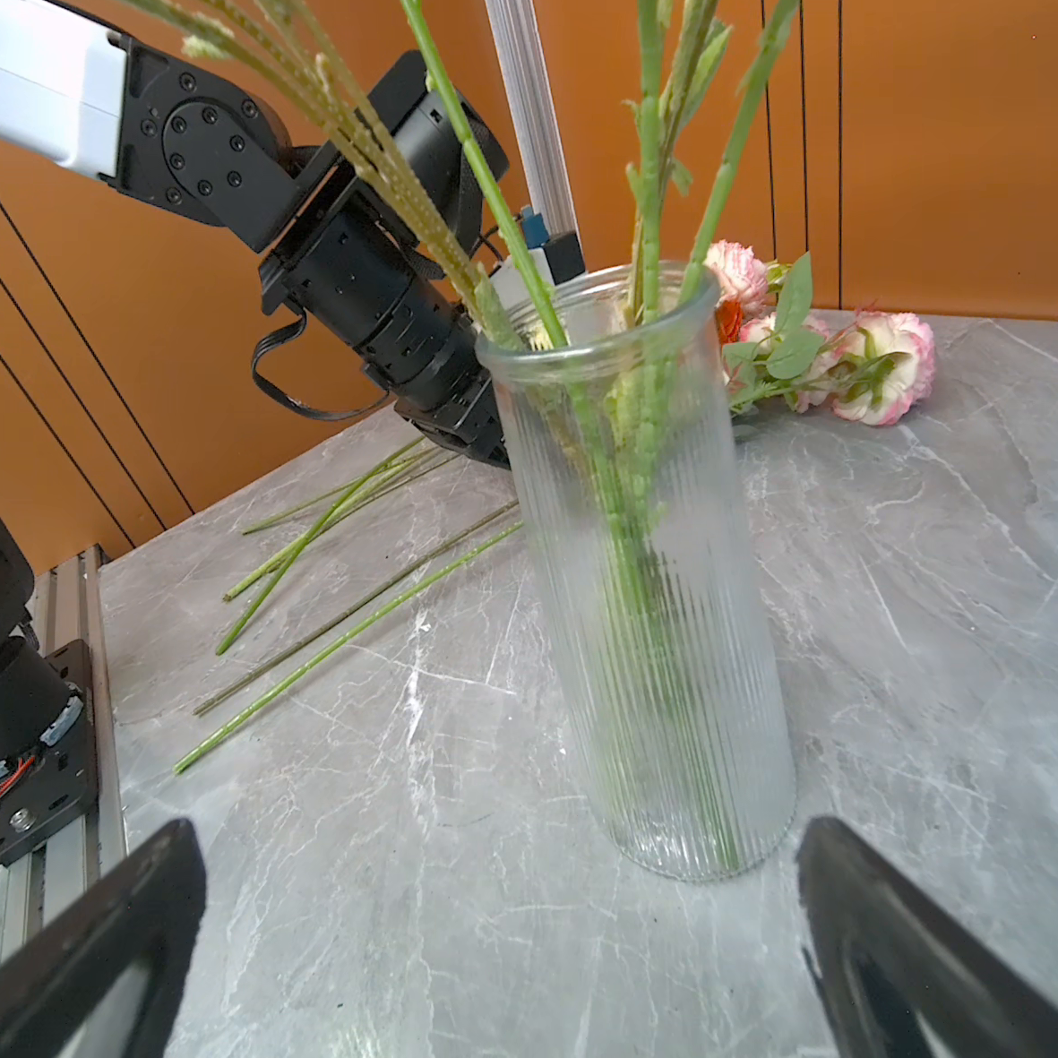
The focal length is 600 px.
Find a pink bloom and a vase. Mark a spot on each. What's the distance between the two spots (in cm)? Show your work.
Pink bloom: pixel (888, 335), depth ≈ 41.3 cm
Vase: pixel (613, 406), depth ≈ 15.2 cm
Difference in the image plane ≈ 25.3 cm
Depth difference = 41.3 - 15.2 = 26.1 cm
Distance = sqrt(difference in the image plane^2 + depth difference^2) = sqrt(25.3^2 + 26.1^2) = 36.3 cm
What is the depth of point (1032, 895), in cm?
19.8
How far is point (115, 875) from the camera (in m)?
0.08
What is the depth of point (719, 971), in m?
0.21
